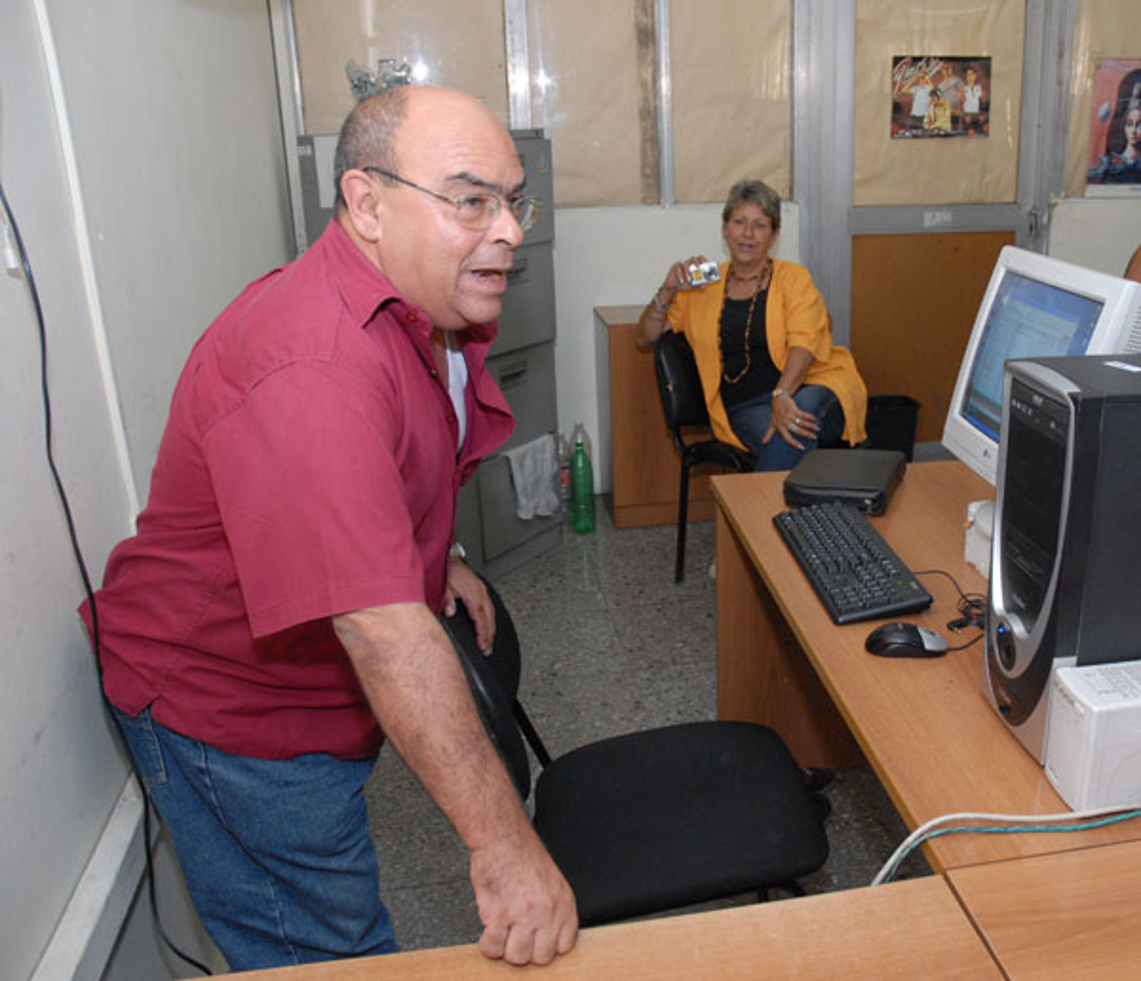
the chair seat cushion near (668, 837) estimated length: 0.46 m
the green glass bottle length estimate: 0.36 m
the chair seat cushion near (668, 837) distance from viewpoint: 2.45 m
Distance (the green glass bottle near (580, 485), the woman's necklace near (748, 322)): 0.84 m
